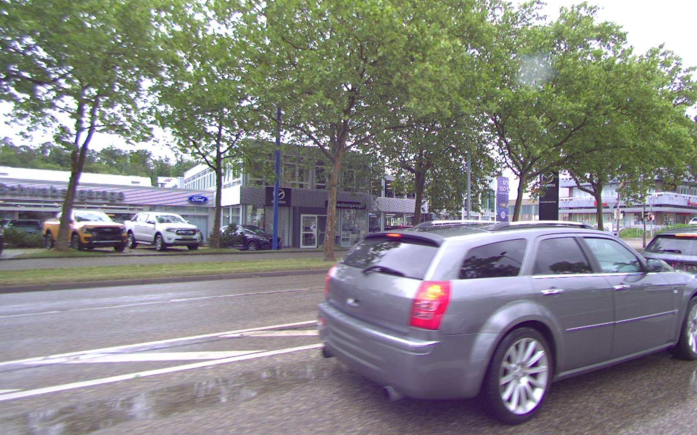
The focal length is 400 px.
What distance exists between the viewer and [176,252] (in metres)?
17.1

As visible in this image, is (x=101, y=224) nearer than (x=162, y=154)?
No

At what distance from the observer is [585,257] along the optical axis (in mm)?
3746

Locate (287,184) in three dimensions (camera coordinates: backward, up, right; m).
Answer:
(-28.37, 2.21, -4.32)

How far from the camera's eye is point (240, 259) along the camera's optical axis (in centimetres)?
1497

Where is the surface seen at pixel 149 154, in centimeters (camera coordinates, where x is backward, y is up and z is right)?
(-1701, 256, -842)

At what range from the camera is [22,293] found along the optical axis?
27.7 feet

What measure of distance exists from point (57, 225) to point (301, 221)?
14640 mm

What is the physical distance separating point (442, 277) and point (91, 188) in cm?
3179

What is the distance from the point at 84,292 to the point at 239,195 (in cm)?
1810

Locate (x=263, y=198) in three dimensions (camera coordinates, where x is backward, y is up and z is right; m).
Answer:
(-27.22, 1.26, -5.78)

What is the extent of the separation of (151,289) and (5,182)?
24939 mm

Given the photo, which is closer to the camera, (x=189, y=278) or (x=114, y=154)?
(x=189, y=278)

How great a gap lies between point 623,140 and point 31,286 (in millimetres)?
22803

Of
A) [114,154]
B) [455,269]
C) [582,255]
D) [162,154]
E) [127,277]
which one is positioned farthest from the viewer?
[114,154]

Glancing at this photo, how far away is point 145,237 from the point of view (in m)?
19.7

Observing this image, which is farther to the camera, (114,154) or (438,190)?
(438,190)

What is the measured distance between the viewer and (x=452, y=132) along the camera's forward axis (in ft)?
57.8

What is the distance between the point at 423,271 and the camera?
9.31 feet

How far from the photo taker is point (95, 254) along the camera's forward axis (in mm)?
15500

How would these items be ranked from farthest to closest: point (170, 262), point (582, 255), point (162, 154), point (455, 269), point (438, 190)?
point (438, 190), point (162, 154), point (170, 262), point (582, 255), point (455, 269)

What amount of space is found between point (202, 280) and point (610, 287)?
9.38 metres

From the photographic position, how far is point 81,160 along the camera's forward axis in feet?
54.0
